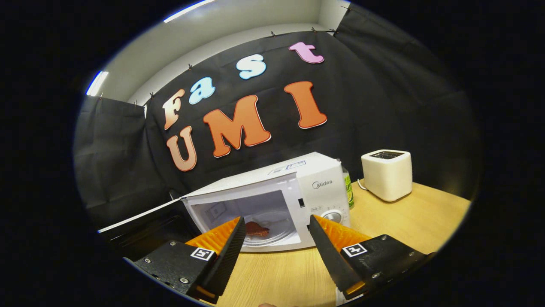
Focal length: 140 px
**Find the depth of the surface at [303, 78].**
63.4 centimetres

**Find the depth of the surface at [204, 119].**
74.1 centimetres

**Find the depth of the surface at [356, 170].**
62.3 centimetres

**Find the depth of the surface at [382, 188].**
31.9 centimetres

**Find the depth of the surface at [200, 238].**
8.5 centimetres

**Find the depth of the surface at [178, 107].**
76.8 centimetres

